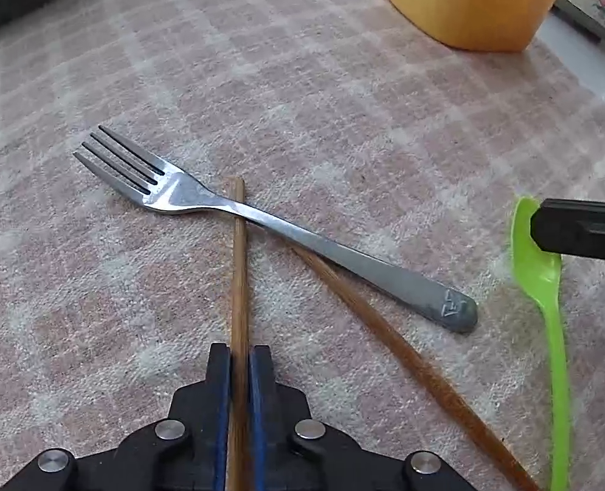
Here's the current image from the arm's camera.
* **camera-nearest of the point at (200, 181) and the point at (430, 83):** the point at (200, 181)
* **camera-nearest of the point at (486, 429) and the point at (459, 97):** the point at (486, 429)
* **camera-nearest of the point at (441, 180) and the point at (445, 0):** the point at (441, 180)
